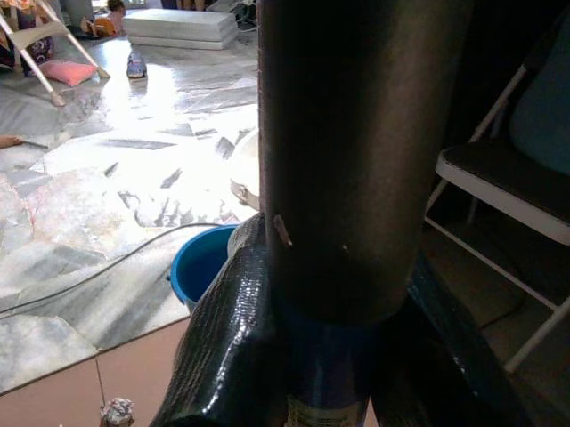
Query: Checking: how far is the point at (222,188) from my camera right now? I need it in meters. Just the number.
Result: 1.496
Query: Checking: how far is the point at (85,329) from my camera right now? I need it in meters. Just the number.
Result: 0.975
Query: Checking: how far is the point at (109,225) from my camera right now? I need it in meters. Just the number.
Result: 1.299
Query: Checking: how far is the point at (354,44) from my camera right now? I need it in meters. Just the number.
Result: 0.054
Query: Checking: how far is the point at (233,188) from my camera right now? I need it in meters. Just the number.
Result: 1.457
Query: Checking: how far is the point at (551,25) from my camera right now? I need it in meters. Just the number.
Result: 0.928
